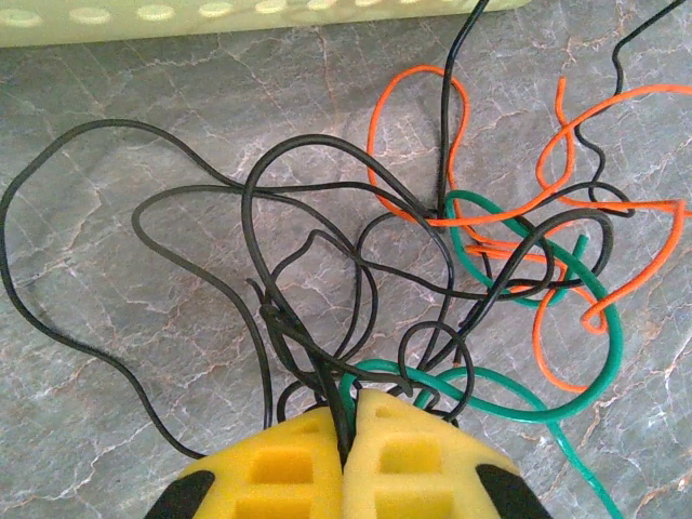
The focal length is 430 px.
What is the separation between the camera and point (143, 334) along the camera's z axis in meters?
0.131

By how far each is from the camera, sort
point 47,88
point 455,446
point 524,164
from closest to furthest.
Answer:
point 455,446 → point 47,88 → point 524,164

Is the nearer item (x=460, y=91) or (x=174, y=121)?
(x=174, y=121)

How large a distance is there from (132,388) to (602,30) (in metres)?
0.229

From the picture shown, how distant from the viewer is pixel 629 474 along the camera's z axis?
21.1cm

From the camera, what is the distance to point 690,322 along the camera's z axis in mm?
215

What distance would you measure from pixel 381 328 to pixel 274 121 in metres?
0.081

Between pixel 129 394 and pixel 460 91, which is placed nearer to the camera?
pixel 129 394

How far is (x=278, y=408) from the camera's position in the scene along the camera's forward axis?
0.475 feet

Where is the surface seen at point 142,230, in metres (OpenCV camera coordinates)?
(-0.060, -0.009, 0.128)

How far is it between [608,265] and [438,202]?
0.095 meters

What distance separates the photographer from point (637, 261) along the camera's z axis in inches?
7.83

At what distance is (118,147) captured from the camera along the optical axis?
0.406 feet

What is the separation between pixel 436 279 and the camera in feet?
0.537

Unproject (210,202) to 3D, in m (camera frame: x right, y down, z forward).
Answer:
(-0.041, -0.018, 0.134)

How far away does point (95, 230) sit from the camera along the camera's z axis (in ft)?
0.406

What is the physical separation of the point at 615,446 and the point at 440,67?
19.5 cm
